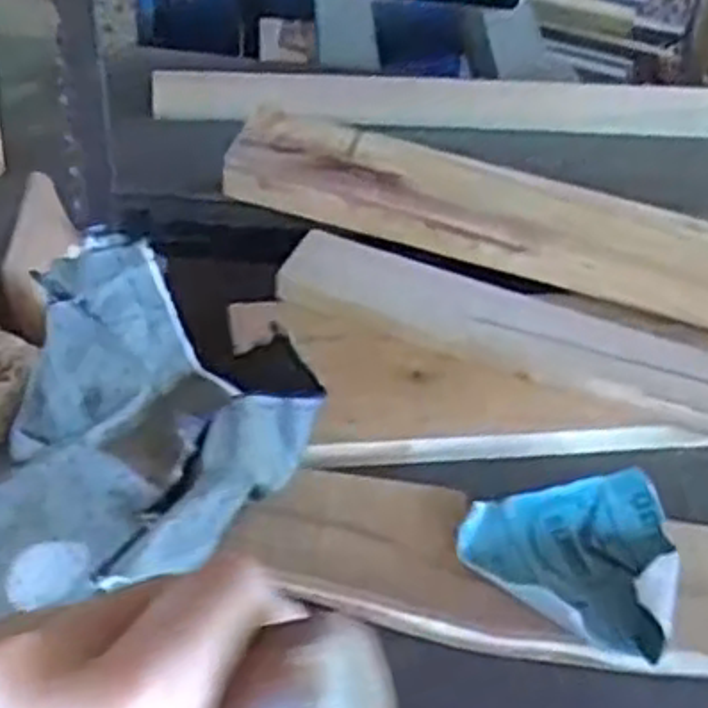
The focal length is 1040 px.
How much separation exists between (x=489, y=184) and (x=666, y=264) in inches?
4.21

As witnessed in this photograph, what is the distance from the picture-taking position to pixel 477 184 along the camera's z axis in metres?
0.586

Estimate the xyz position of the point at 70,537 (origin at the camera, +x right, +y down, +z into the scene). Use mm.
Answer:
(-105, 68, 376)

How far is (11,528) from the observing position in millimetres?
381

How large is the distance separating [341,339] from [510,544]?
14.2 centimetres

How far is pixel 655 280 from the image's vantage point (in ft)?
1.783

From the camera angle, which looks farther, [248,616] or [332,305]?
[332,305]

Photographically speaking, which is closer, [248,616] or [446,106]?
[248,616]

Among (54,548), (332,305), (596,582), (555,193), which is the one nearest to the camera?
(54,548)

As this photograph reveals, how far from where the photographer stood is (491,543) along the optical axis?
424 millimetres

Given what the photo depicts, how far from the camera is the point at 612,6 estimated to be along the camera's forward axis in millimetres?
2776

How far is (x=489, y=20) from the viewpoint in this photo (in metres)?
0.912

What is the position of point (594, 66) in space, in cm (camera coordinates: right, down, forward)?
(59.4, -70.4, 264.3)

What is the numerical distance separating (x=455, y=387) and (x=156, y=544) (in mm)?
191

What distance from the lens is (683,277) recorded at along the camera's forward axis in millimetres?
547

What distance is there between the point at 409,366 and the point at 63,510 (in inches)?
7.50

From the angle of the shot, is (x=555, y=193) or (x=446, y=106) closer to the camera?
(x=555, y=193)

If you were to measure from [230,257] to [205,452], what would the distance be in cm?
18.6

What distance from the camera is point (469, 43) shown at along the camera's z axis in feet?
3.026

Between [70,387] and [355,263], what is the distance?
175 millimetres

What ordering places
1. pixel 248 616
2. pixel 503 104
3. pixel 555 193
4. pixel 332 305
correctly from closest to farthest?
pixel 248 616
pixel 332 305
pixel 555 193
pixel 503 104

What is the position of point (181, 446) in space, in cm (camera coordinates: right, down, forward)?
(-6.7, 3.6, 39.8)

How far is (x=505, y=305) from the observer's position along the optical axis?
20.78 inches
